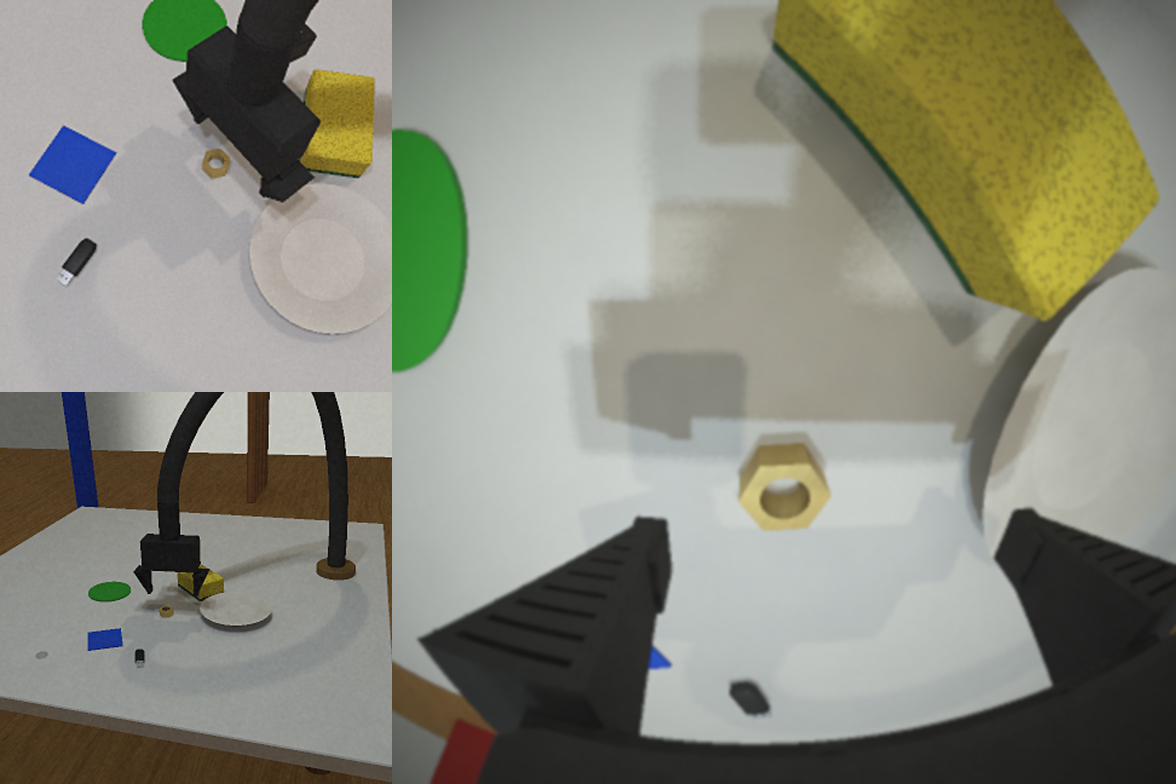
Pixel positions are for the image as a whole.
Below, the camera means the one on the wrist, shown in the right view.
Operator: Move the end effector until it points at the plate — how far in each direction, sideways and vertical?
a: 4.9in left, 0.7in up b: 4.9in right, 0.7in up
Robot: b: 4.9in right, 0.7in up
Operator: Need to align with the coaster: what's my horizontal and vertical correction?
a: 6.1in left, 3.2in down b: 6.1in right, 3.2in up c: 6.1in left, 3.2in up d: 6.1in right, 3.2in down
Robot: c: 6.1in left, 3.2in up
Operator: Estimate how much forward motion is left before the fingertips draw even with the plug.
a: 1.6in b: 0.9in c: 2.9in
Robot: a: 1.6in
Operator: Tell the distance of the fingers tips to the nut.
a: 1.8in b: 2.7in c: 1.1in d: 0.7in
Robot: a: 1.8in
